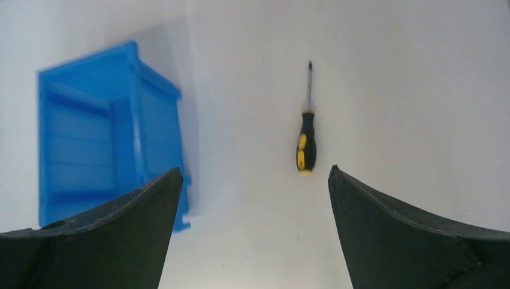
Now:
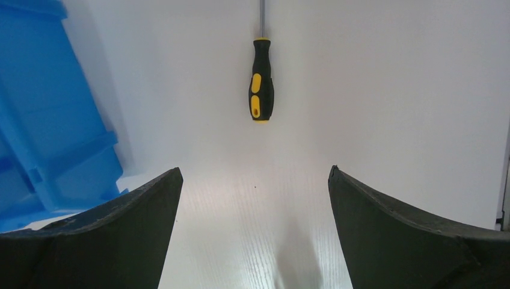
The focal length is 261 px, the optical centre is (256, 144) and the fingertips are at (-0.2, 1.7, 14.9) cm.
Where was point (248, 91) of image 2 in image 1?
[296, 148]
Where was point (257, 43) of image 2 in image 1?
[304, 115]
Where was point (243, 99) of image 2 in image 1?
[292, 156]
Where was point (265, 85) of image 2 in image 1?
[309, 143]
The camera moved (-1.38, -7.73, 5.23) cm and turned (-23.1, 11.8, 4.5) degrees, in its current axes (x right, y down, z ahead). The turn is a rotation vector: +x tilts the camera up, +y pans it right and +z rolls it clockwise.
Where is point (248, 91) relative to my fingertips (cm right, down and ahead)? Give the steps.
Match in image 1: (296, 148)
Lens distortion: small
With the camera's turn undone = (296, 148) rotated by (23.1, -11.8, -4.5) degrees = (238, 36)
Parallax in y = 36 − 91 = -55 px
Pixels from centre = 36 − 144 = -108 px
Depth = (focal length × move down − pixels from centre × move ahead) ÷ parallax = (261 × (-7.73) − (-108) × 5.23) ÷ (-55) = (-2017.53 − (-564.84)) ÷ (-55) = -1452.69 ÷ (-55) = 26.4 cm
Right of the camera = (x − centre x) × depth ÷ focal length = (248 − 256) × 26.4 ÷ 261 = -0.8 cm
Down from the camera = (y − centre y) × depth ÷ focal length = (91 − 144) × 26.4 ÷ 261 = -5.4 cm
Offset = (right, down, depth) − fingertips = (-0.8, -5.4, 26.4) − (-0.2, 1.7, 14.9) = (-0.6, -7.1, 11.5) cm
Would closing now pinch that exact spot? no
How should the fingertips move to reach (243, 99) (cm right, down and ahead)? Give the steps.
Match in image 1: (292, 156)
Lens distortion: small
With the camera's turn undone = (292, 156) rotated by (23.1, -11.8, -4.5) degrees = (234, 46)
Parallax in y = 46 − 99 = -53 px
Pixels from centre = 46 − 144 = -98 px
Depth = (focal length × move down − pixels from centre × move ahead) ÷ parallax = (261 × (-7.73) − (-98) × 5.23) ÷ (-53) = (-2017.53 − (-512.54)) ÷ (-53) = -1504.99 ÷ (-53) = 28.4 cm
Right of the camera = (x − centre x) × depth ÷ focal length = (243 − 256) × 28.4 ÷ 261 = -1.4 cm
Down from the camera = (y − centre y) × depth ÷ focal length = (99 − 144) × 28.4 ÷ 261 = -4.9 cm
Offset = (right, down, depth) − fingertips = (-1.4, -4.9, 28.4) − (-0.2, 1.7, 14.9) = (-1.2, -6.6, 13.5) cm
Would closing now pinch that exact spot? no
